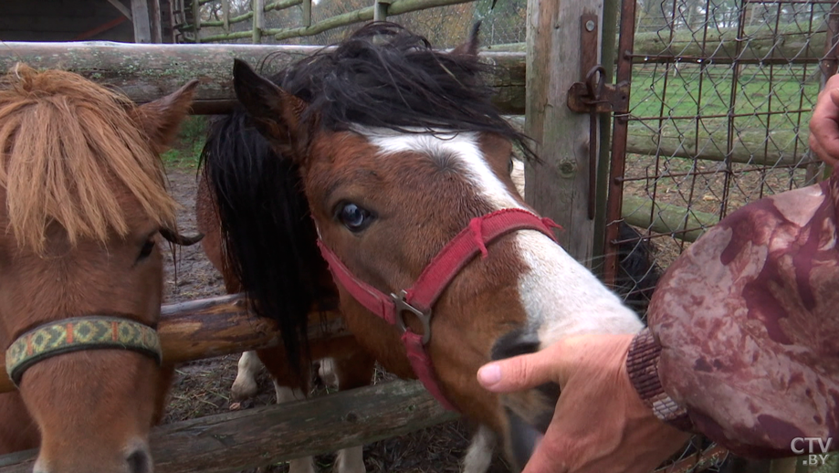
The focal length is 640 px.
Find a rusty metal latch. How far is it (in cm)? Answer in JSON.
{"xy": [593, 94], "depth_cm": 96.2}
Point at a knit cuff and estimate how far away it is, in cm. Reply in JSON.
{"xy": [652, 381], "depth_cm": 46.2}
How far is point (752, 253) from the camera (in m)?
0.445
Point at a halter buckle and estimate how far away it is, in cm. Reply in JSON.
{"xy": [408, 308], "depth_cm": 71.3}
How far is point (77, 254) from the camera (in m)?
0.724
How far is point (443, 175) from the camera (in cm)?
71.6
